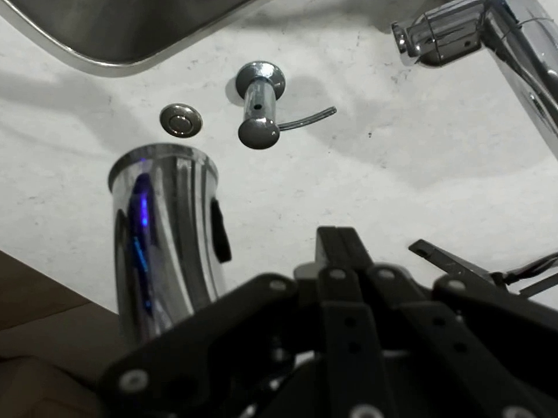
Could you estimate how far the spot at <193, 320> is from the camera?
10.4 centimetres

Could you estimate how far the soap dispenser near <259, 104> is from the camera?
39.6 centimetres

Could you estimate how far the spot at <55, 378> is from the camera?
404.0 centimetres

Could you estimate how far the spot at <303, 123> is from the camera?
48.3 centimetres

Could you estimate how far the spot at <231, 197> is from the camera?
58.5 centimetres

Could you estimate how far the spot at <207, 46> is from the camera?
41.0 centimetres

